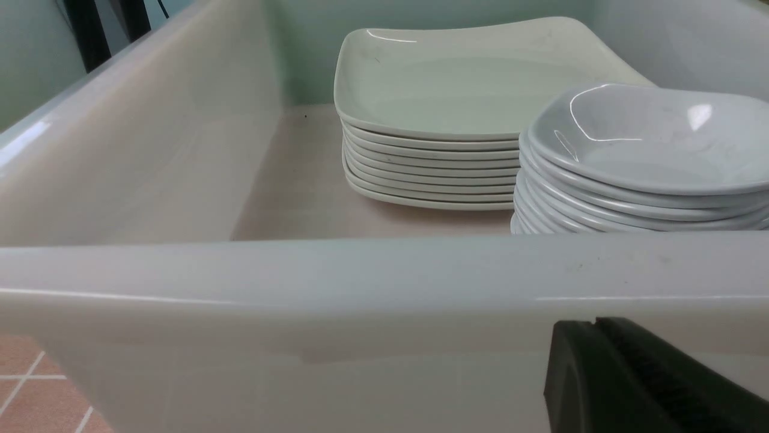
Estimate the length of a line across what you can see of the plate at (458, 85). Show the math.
Real size ≈ 25.1 cm
Edges: (334, 90), (636, 71)
Size in pixels = √((636 - 334)² + (90 - 71)²) = 303 px
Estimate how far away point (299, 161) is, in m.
0.51
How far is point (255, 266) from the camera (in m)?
0.14
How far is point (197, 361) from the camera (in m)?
0.15
